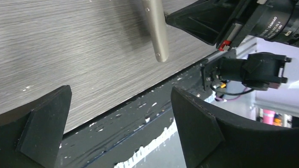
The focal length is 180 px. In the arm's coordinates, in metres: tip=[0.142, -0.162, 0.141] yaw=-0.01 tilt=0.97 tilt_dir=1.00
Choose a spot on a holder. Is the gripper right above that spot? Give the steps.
Holder: pixel (154, 23)
Spot straight below the gripper: (62, 72)
Error right in the image ≈ 0.106 m
Error up in the image ≈ 0.068 m
Image right, in the arm's axes = (cos(yaw), sin(yaw)) = (cos(-0.01), sin(-0.01)) = (1.000, -0.010)
Image up, in the arm's axes = (-sin(yaw), cos(yaw)) = (0.010, 1.000)
Move = error right · image right + error up · image up = 0.106 · (1.000, -0.010) + 0.068 · (0.010, 1.000) = (0.107, 0.067) m
Goal = tip + move = (0.142, -0.162) + (0.107, 0.067) = (0.249, -0.095) m
Distance to move = √(0.107² + 0.067²) = 0.126 m
Lined up (within 0.02 m)? 0.126 ≥ 0.02, so no
